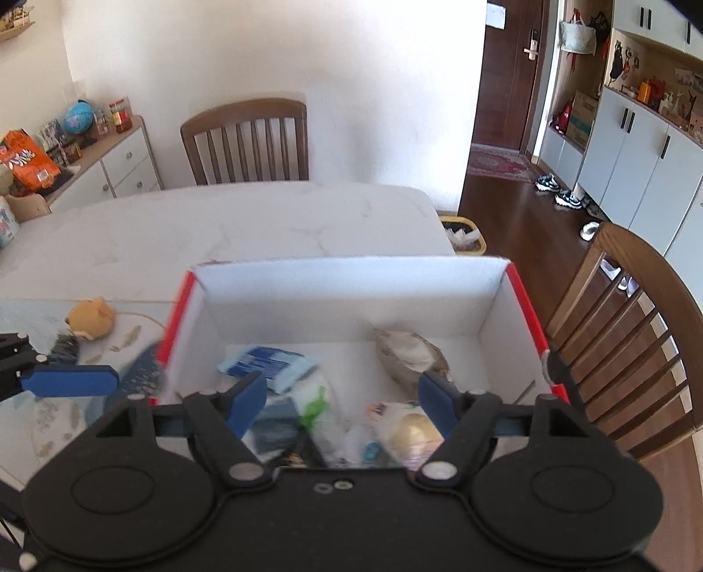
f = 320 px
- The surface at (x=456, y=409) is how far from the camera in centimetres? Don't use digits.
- ten centimetres
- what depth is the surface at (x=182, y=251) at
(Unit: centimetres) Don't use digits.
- forty-four centimetres
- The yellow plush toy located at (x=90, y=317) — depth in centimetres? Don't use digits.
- thirty-one centimetres
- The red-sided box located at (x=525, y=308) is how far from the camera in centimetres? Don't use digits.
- twenty-two centimetres
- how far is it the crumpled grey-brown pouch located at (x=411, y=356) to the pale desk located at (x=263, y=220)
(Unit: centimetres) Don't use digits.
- thirty-three centimetres
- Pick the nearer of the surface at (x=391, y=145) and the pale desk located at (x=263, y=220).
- the pale desk located at (x=263, y=220)
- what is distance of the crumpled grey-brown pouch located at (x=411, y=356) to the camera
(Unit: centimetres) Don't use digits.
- twenty-six centimetres
